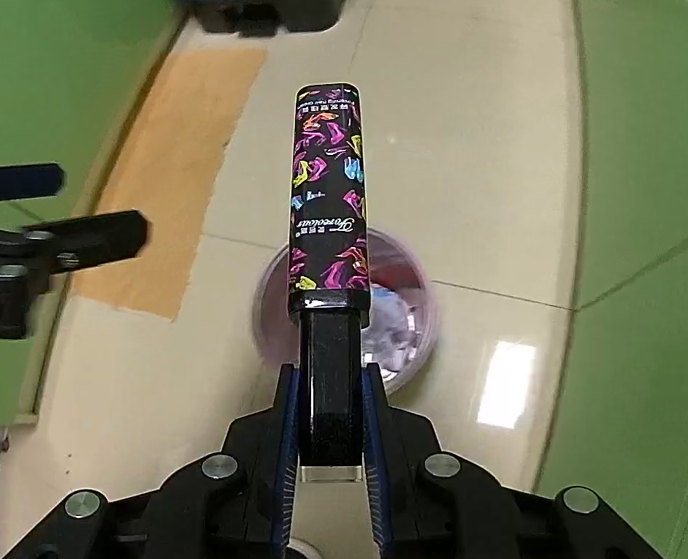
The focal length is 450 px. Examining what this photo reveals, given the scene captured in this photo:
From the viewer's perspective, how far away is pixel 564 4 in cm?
79.3

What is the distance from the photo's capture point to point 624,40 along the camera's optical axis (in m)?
0.465

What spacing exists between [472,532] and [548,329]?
0.656 metres

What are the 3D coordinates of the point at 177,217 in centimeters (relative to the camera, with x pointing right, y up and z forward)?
(-31.7, 11.8, 81.1)

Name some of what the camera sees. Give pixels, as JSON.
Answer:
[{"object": "bin", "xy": [410, 287]}]

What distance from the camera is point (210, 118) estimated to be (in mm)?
859

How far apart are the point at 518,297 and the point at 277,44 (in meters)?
0.717

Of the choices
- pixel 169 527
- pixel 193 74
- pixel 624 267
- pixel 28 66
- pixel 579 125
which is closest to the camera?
pixel 169 527

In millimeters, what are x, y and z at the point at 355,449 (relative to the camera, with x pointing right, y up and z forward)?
(3, -44, 110)

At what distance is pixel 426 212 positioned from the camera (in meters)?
0.728

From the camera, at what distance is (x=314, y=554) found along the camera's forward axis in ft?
1.986

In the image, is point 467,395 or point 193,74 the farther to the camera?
point 193,74

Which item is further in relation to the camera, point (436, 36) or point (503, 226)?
point (436, 36)

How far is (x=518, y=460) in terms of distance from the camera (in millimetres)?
603

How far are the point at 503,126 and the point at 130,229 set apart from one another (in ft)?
2.432

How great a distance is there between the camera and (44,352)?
769mm

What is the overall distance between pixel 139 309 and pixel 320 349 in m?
0.760

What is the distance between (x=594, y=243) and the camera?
0.573m
